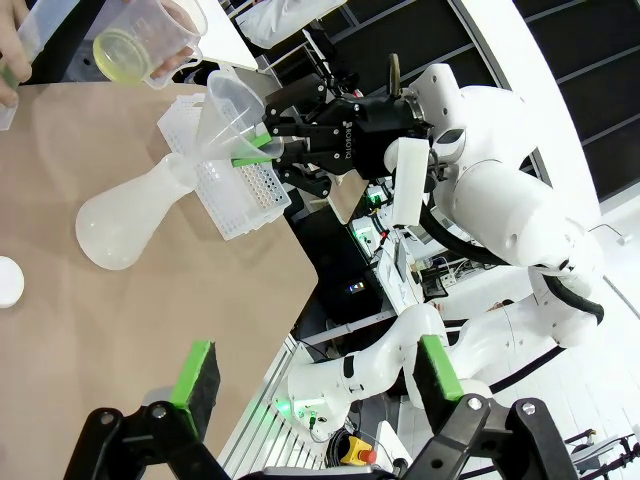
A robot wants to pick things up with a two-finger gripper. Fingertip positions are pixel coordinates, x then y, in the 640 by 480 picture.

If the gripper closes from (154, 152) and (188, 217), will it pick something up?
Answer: Yes

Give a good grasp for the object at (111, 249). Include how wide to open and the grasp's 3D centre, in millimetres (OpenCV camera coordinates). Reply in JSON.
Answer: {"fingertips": [[146, 158], [169, 215]], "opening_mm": 71, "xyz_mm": [-173, -64, 360]}

